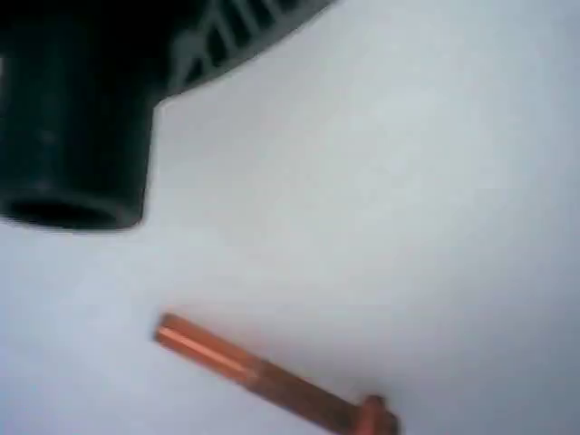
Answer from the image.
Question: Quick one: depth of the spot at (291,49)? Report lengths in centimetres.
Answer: 10.3 centimeters

